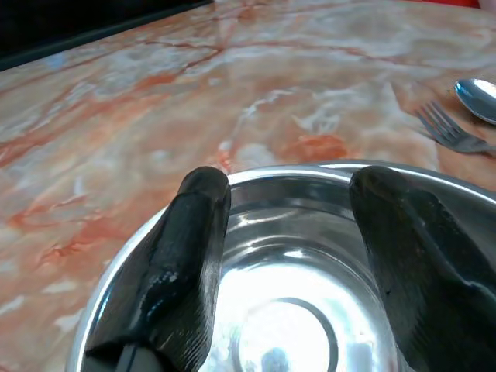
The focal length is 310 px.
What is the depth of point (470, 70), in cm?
29.5
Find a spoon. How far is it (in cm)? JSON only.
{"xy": [476, 93], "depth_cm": 23.1}
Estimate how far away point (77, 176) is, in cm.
29.3
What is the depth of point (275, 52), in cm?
42.5
